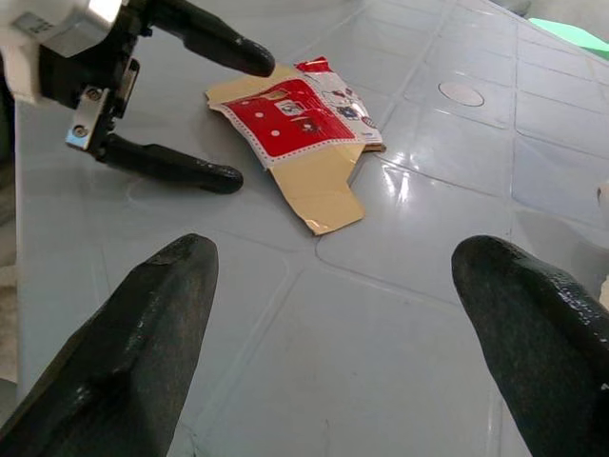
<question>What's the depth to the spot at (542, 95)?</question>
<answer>16.7 inches</answer>
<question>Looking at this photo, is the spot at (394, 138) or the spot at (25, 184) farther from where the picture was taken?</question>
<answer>The spot at (394, 138)</answer>
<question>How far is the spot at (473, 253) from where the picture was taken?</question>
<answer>3.7 inches</answer>
